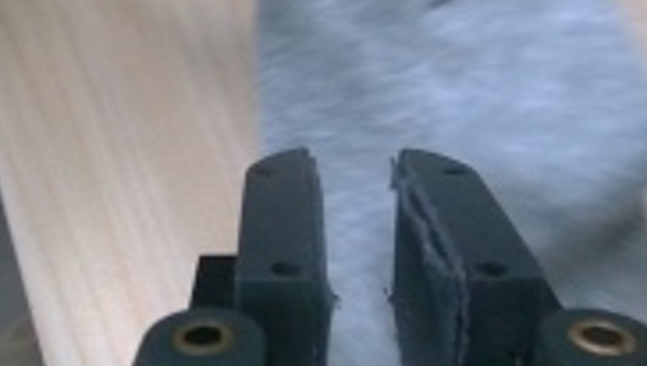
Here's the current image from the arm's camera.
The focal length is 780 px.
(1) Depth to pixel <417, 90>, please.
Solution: Around 13.9cm.
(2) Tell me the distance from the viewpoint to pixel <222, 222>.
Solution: Somewhere near 15.3cm.
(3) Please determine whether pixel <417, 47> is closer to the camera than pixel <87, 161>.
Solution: Yes
